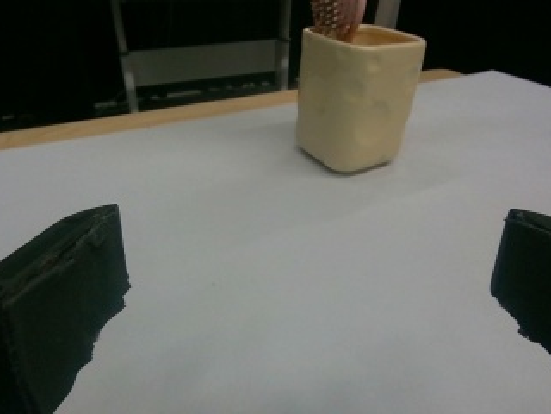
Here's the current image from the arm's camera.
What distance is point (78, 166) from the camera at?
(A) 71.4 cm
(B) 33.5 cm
(B) 33.5 cm
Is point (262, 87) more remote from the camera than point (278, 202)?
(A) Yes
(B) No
(A) Yes
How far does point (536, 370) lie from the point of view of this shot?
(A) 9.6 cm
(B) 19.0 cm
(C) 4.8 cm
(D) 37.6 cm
(B) 19.0 cm
